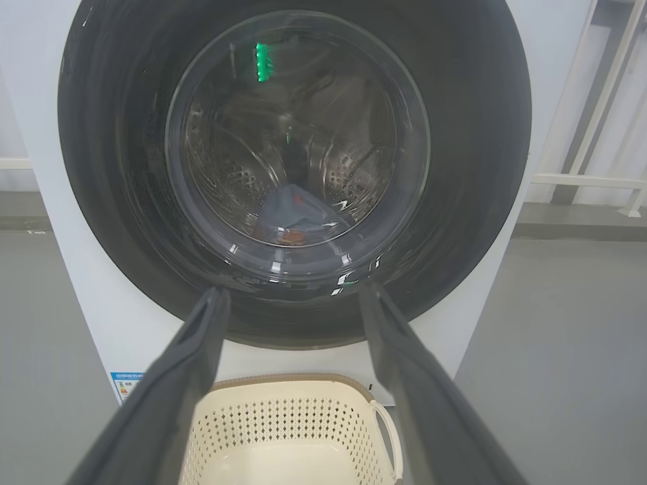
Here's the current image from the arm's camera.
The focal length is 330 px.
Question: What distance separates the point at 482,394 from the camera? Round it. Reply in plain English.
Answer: Along the camera's viewing axis, the point at 482,394 is 65 centimeters out.

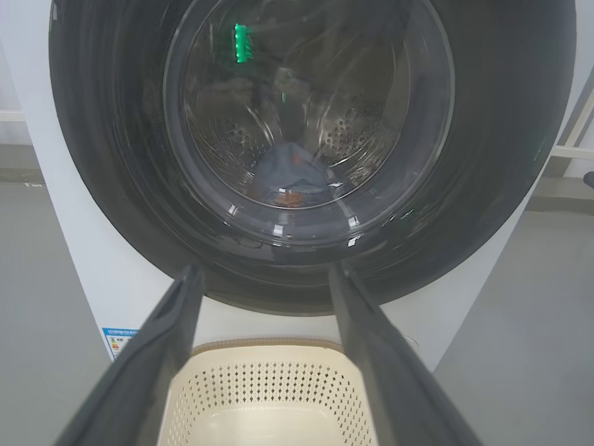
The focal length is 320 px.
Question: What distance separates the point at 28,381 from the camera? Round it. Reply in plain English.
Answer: Along the camera's viewing axis, the point at 28,381 is 50 centimeters out.

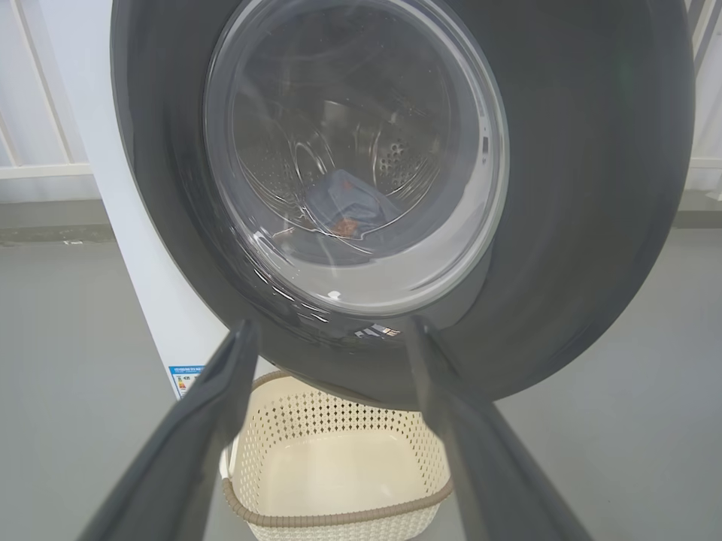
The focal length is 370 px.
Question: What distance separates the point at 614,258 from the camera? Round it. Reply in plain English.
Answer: Along the camera's viewing axis, the point at 614,258 is 23 centimeters out.

